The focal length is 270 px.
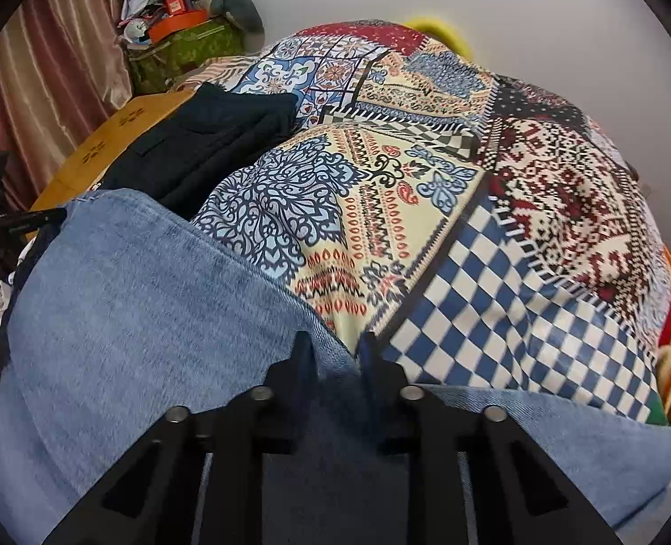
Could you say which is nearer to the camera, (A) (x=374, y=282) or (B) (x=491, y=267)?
(A) (x=374, y=282)

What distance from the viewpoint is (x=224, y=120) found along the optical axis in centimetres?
28.2

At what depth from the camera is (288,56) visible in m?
0.36

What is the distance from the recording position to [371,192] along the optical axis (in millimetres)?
155

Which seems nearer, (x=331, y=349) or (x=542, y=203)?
(x=331, y=349)

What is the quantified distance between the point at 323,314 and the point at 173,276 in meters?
0.08

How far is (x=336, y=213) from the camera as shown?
14.4cm

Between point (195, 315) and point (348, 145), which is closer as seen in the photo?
point (195, 315)

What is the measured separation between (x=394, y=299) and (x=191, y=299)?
0.10 meters

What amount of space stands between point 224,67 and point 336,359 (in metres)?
0.91

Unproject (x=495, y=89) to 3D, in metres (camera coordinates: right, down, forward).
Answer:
(0.235, -0.269, 0.285)

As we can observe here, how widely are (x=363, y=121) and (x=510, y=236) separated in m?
0.23

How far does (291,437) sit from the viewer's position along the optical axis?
0.06m

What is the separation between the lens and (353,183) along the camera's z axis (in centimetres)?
15.7

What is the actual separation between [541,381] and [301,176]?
0.22 m

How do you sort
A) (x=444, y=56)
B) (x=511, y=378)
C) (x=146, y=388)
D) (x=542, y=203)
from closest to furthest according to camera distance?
(x=146, y=388) < (x=511, y=378) < (x=542, y=203) < (x=444, y=56)

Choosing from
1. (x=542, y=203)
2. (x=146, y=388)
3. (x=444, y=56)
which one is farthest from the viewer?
(x=444, y=56)

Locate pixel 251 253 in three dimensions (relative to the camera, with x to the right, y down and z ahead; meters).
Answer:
(-0.045, -0.010, 0.142)

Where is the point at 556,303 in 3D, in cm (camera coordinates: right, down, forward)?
(16.6, 2.3, 15.6)

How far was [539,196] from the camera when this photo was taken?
0.18 meters

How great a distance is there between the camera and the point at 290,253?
5.54 inches

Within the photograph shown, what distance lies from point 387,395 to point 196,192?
0.760ft

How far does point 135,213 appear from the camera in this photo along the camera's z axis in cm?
12.7
